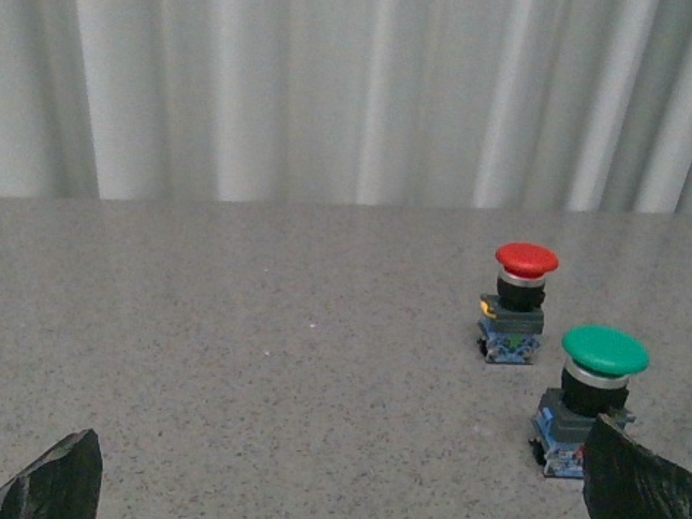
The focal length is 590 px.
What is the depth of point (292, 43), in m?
0.628
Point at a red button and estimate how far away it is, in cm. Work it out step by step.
Pixel: (524, 260)
Opposite edges: (497, 260), (557, 260)
Size in the image = 557 - 497 = 60 px
Real size ≈ 3.6 cm
Depth = focal length * real size / size in the image = 590 * 3.6 / 60 = 35.4 cm
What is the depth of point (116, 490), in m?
0.292
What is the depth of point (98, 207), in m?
0.669
